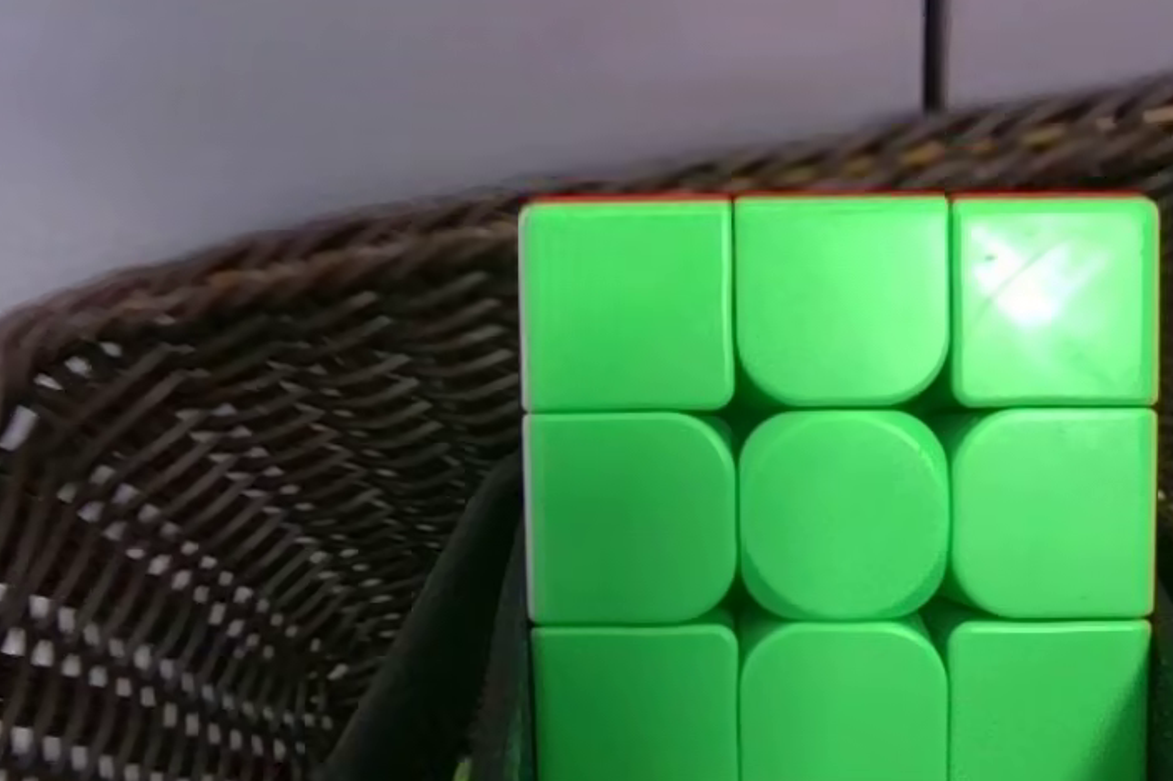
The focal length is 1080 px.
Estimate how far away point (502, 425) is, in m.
0.217
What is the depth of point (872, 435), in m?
0.090
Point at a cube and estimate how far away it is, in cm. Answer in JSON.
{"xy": [1053, 253], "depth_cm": 8.9}
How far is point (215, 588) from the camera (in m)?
0.219
